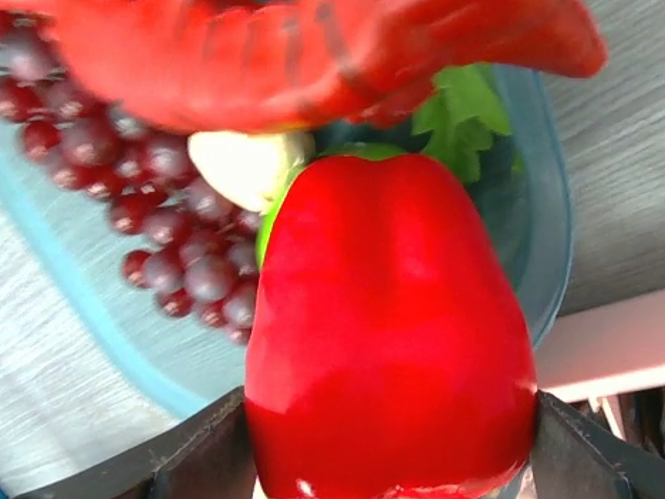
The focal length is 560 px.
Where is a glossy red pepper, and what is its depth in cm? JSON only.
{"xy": [392, 376], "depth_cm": 11.7}
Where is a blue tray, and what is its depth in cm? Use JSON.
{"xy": [181, 363], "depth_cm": 28.7}
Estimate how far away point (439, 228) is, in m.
0.14
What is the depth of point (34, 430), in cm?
54.2
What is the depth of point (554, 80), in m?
0.21
